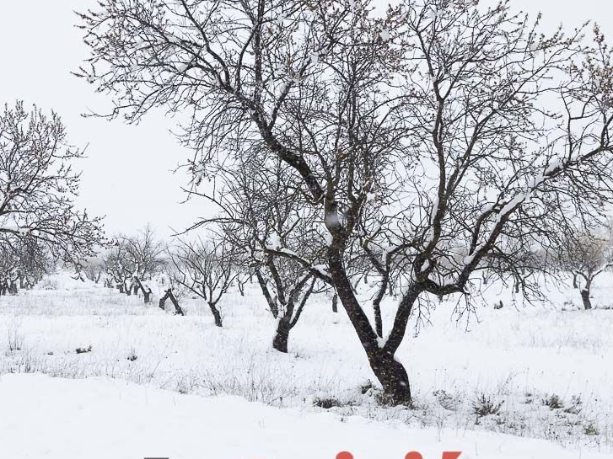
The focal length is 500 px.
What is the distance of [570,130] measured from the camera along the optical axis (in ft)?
28.3

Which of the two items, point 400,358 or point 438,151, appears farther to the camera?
point 400,358

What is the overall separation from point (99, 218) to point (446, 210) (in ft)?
29.3

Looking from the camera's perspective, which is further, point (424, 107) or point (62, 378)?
point (424, 107)

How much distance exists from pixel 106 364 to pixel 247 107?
306 inches

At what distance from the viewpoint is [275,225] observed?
10027mm

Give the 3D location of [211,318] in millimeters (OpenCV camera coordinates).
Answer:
(-4975, 4597, 25766)

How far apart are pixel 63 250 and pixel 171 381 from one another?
598cm

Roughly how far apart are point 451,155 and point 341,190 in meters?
2.00

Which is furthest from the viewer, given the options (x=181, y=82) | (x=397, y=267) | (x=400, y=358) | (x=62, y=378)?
(x=400, y=358)

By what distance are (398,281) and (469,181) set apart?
2474 mm

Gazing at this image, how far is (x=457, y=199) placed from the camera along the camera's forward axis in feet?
32.2

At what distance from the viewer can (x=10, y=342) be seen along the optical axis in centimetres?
1350

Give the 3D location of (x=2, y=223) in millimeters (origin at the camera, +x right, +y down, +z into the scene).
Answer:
(-8469, -144, 12938)

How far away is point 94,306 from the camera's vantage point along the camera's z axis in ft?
108

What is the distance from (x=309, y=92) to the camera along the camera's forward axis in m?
8.54

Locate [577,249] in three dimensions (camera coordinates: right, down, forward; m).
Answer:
(4.85, 0.34, 10.03)

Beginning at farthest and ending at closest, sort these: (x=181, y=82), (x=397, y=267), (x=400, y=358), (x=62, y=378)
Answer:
(x=400, y=358)
(x=397, y=267)
(x=181, y=82)
(x=62, y=378)

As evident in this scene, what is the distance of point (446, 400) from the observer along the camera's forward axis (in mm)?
10402

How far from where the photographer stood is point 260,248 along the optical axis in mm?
8892

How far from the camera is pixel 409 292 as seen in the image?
9296mm

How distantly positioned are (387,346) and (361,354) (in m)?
6.08
